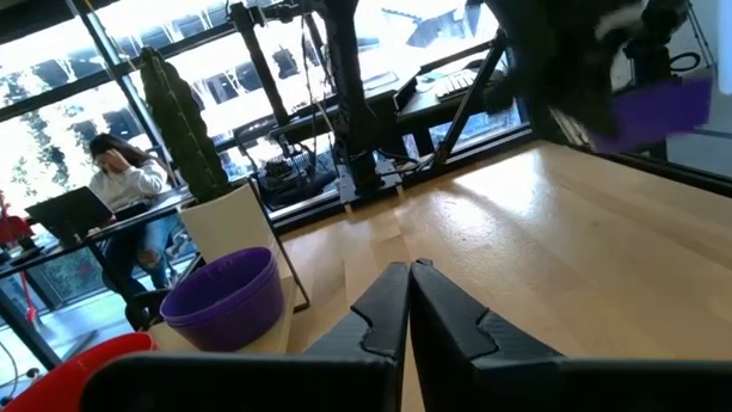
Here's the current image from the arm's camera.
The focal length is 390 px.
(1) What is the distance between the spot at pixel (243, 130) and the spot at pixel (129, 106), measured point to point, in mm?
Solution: about 828 mm
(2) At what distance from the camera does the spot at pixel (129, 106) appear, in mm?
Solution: about 2924 mm
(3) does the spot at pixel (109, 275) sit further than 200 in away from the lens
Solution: no
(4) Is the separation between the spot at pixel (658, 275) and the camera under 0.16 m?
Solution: no
